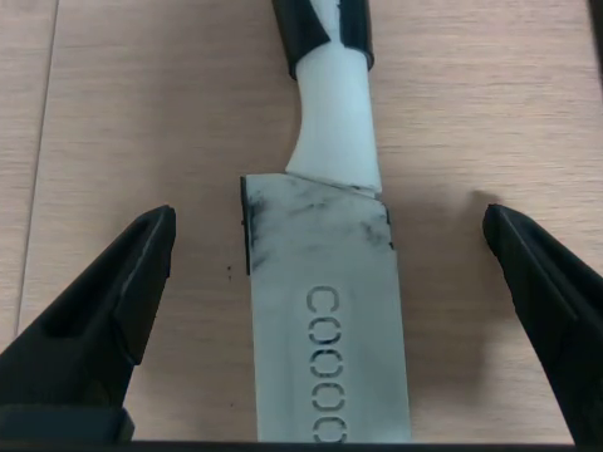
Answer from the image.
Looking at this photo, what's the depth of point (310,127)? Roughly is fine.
0.13 meters
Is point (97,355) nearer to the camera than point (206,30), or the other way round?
point (97,355)
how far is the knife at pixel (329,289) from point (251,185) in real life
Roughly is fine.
0.04 meters
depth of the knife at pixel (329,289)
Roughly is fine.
0.12 meters
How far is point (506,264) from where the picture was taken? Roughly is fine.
0.11 meters
